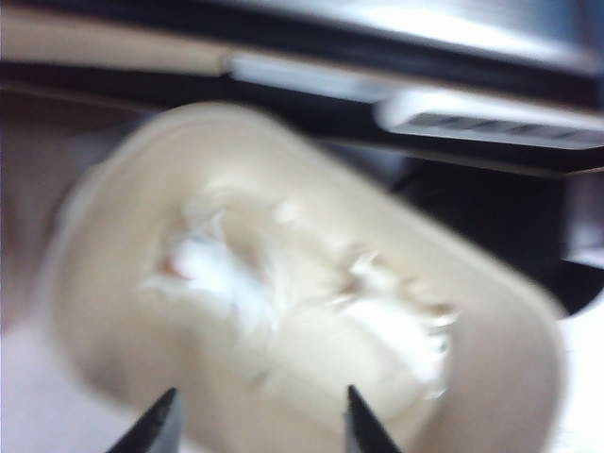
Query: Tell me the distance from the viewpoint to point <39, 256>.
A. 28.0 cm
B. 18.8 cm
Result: B
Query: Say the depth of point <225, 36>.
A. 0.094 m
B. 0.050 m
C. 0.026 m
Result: A
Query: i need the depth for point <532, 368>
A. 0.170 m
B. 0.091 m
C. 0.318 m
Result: A
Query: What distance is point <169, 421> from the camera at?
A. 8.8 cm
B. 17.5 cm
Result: A
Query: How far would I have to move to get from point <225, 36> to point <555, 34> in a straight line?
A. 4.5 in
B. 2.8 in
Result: B
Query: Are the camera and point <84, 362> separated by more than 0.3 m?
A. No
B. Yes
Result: A
